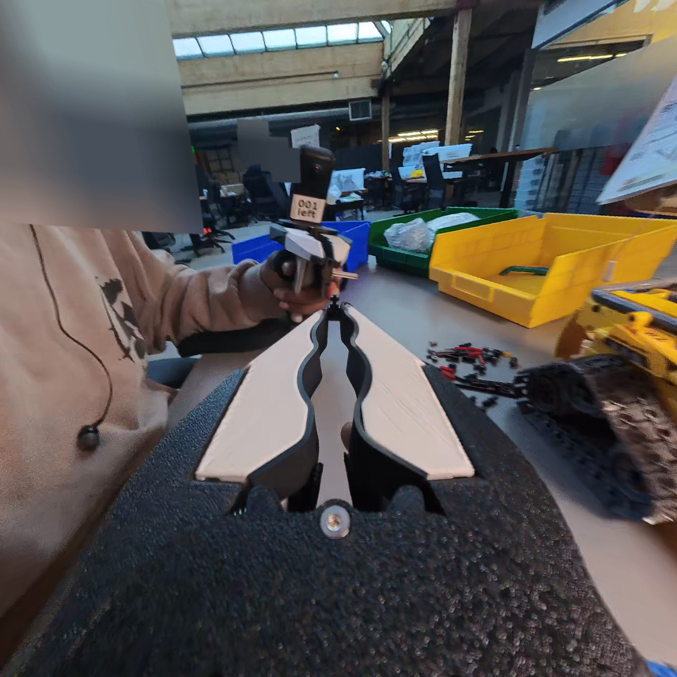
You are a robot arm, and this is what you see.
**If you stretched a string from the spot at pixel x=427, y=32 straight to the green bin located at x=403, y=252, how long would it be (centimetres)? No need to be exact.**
633 centimetres

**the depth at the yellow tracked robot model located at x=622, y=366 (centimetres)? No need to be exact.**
19 centimetres

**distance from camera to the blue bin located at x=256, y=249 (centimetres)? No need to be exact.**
67 centimetres

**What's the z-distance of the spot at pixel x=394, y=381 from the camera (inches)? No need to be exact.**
4 inches

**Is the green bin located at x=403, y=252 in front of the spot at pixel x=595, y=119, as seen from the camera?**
yep

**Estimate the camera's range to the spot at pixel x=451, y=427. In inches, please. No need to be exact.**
3 inches

